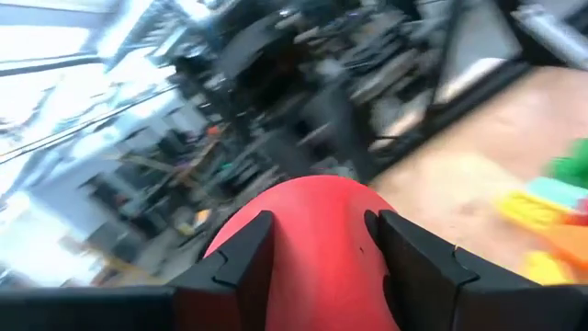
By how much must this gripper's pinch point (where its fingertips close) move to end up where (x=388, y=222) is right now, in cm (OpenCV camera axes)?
(1.9, -0.2, -1.5)

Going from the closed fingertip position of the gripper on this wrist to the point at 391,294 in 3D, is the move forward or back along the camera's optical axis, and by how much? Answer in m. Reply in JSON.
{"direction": "back", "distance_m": 0.023}

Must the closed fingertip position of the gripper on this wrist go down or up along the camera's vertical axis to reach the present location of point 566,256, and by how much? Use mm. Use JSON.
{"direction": "down", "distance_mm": 56}

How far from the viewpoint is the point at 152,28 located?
3.808m

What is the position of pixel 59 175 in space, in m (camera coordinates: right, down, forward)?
(-3.255, 0.089, 4.042)

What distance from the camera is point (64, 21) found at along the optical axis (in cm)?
347.5

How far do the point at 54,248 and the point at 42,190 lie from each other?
2.658 feet

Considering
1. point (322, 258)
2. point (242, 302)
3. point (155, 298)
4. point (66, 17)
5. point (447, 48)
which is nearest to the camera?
point (155, 298)

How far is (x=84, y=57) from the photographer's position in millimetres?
3854

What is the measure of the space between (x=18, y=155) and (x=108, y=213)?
50.97 inches

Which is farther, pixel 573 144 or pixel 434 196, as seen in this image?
pixel 434 196

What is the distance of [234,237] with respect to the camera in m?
0.082

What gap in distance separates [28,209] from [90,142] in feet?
3.839

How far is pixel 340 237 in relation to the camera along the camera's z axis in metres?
0.092

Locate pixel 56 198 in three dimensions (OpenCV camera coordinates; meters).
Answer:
(-3.304, 0.405, 4.056)

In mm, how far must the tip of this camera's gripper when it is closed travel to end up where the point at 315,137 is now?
127

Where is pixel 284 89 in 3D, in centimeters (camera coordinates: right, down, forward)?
(-1.0, -6.2, 23.6)

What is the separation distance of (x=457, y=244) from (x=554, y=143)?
0.183 meters

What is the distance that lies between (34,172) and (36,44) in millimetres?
1646

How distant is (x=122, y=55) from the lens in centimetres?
398.0

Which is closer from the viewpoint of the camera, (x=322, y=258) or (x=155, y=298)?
(x=155, y=298)

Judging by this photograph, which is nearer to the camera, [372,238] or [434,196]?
[372,238]

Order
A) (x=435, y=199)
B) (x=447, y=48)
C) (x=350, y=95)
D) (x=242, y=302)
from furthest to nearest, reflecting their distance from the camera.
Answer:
(x=447, y=48), (x=435, y=199), (x=350, y=95), (x=242, y=302)

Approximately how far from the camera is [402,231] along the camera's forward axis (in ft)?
0.283

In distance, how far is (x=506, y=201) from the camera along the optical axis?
0.339m

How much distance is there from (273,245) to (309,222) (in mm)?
13

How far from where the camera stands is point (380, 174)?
0.623 metres
